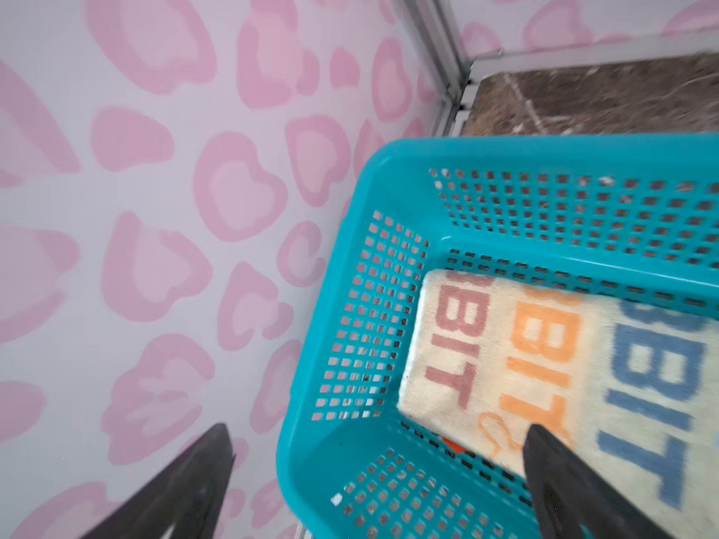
**Estimate depth: the point at (89,137). Roughly is fine. Say it as you would aloud.**
Sixteen centimetres.

**I need to know if the point at (475,366) is closer than 10 centimetres to the camera.**
Nope.

**Tell me the distance from the camera to the point at (379,72). Roughly is fine. Say it as you would aloud.**
Thirty centimetres.

**Which has the larger depth value, the point at (452,503) or the point at (662,324)?**
The point at (452,503).

**How far off is the point at (114,310) from whoever took this picture? Roughly is fine. Say it as you would aloud.**
Nineteen centimetres.

**I want to know how far the point at (707,292) is from the camera. Roughly is fine. Say it as you would aloud.**
Eighteen centimetres.

